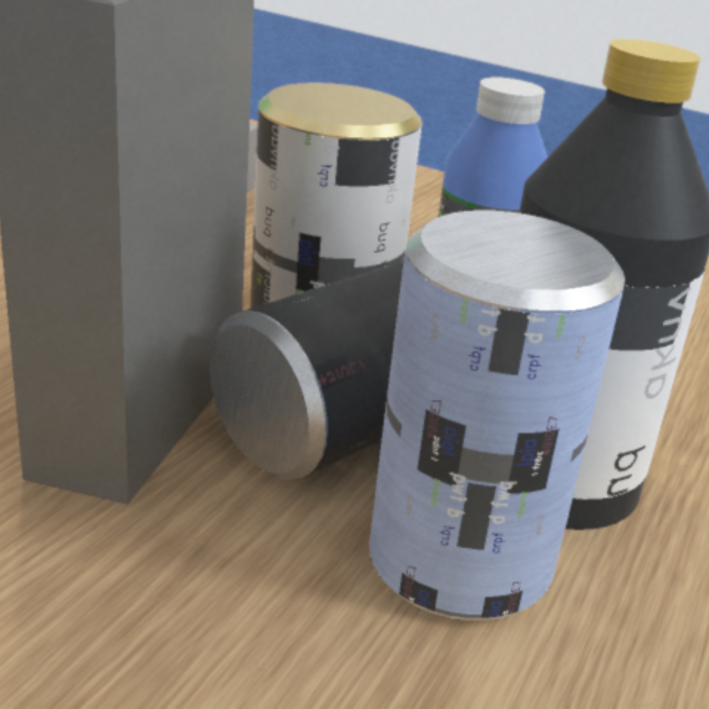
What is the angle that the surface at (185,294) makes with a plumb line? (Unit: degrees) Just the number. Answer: 0
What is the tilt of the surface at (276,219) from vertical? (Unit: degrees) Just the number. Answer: 0
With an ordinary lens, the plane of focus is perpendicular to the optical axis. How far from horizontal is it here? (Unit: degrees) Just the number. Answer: 61
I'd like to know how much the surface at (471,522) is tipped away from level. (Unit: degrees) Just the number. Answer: 90
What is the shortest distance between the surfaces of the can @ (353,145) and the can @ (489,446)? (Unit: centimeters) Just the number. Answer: 12
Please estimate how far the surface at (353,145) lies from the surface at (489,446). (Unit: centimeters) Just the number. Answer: 18
